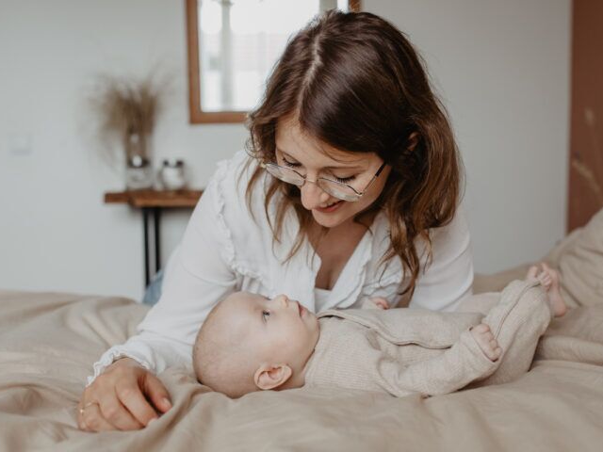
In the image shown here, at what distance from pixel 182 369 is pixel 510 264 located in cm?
362

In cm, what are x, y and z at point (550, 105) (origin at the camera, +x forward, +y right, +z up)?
(454, 164, 79)

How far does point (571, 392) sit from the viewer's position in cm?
110

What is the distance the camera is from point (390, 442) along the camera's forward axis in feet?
3.07

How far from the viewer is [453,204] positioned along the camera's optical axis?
5.10ft

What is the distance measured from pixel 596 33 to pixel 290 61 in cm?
325

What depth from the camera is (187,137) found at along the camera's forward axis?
445 centimetres

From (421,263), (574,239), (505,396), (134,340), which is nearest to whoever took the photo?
(505,396)

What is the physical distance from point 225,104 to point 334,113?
10.8 feet

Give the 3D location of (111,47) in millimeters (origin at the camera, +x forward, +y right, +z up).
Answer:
(4416, -1197, 1126)

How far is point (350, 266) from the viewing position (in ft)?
5.37

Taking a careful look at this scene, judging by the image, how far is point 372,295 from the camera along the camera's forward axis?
1697mm

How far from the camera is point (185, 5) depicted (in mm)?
4371

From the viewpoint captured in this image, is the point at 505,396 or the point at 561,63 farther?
the point at 561,63

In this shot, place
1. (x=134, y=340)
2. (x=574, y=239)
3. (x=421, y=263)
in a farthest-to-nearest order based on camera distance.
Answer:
1. (x=574, y=239)
2. (x=421, y=263)
3. (x=134, y=340)

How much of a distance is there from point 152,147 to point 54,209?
2.55 ft

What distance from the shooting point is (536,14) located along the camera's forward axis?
4.46m

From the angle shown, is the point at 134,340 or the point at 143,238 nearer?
the point at 134,340

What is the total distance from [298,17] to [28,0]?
1707 millimetres

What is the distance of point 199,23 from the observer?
4.40m

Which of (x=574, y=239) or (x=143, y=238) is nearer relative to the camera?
(x=574, y=239)

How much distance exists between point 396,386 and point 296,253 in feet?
1.61

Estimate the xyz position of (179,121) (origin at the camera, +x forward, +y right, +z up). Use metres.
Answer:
(4.45, -0.78, 0.67)
